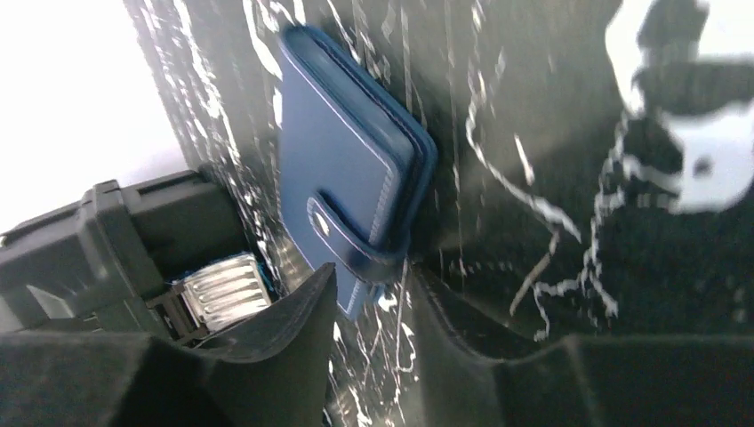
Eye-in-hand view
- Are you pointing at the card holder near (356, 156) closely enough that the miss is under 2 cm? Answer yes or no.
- No.
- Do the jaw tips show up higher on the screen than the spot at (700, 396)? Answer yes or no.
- Yes.
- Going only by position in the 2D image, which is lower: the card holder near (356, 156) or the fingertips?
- The fingertips.
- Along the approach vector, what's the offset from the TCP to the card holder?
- About 1.0 cm.
